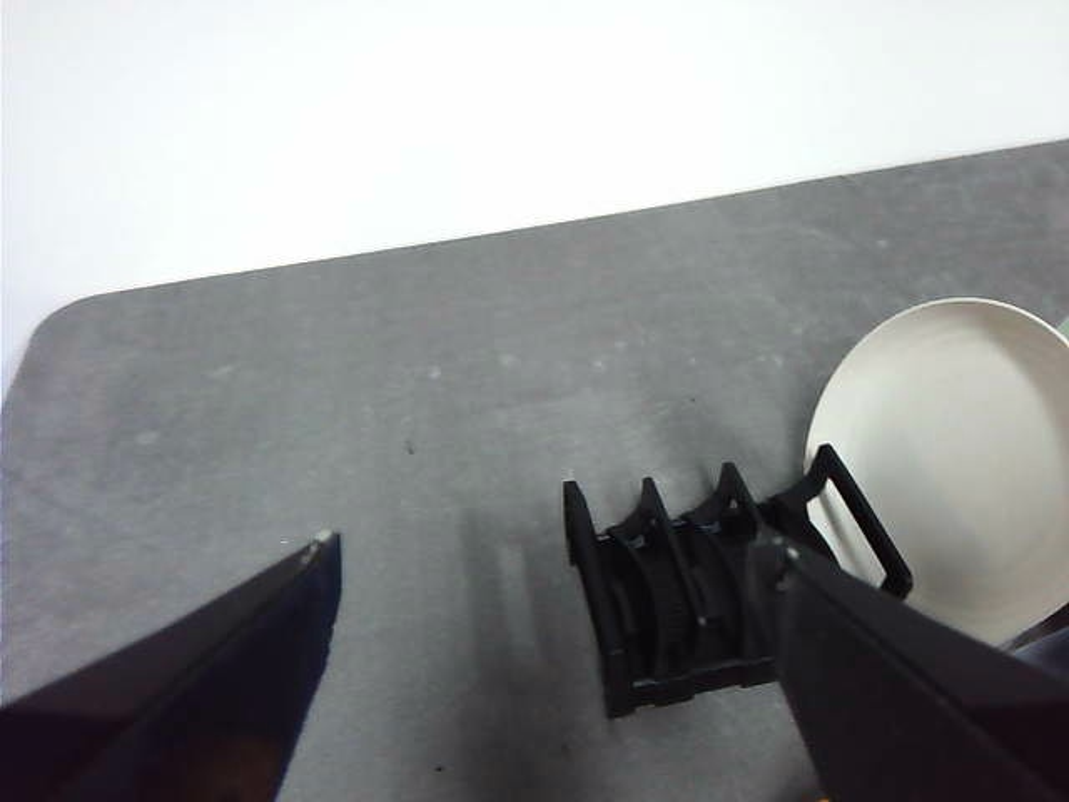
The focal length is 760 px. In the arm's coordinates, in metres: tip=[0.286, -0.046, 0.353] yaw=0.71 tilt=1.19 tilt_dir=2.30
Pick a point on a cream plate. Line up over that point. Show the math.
Cream plate: pixel (944, 460)
Spot straight below the gripper: below the image
Gap right in the image ≈ 0.231 m
Gap up in the image ≈ 0.241 m
Image right, in the arm's axes = (cos(yaw), sin(yaw)) = (cos(0.71), sin(0.71)) = (0.758, 0.652)
Image up, in the arm's axes = (-sin(yaw), cos(yaw)) = (-0.652, 0.758)
Move = gap right × image right + gap up × image up = 0.231 × (0.758, 0.652) + 0.241 × (-0.652, 0.758) = (0.018, 0.333) m
New position = tip + move = (0.286, -0.046) + (0.018, 0.333) = (0.304, 0.287) m
Length of the move = √(0.018² + 0.333²) = 0.333 m
Lined up already (within 0.02 m)? 0.333 ≥ 0.02, so no
